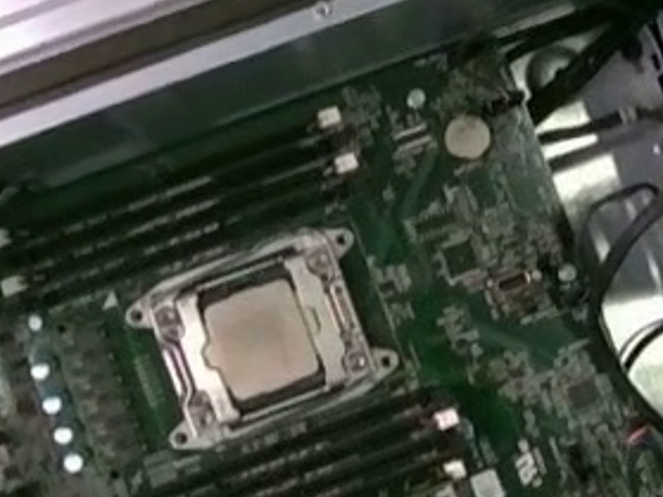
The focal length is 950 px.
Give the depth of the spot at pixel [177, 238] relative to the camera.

Its depth is about 40.9 cm.

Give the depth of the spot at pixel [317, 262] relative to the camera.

Its depth is about 40.7 cm.

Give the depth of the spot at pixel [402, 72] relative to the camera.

Its depth is about 41.5 cm.

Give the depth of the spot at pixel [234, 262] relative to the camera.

Its depth is about 40.9 cm.

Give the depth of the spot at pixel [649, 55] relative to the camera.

Its depth is about 41.9 cm.

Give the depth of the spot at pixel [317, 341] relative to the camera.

Its depth is about 40.5 cm.

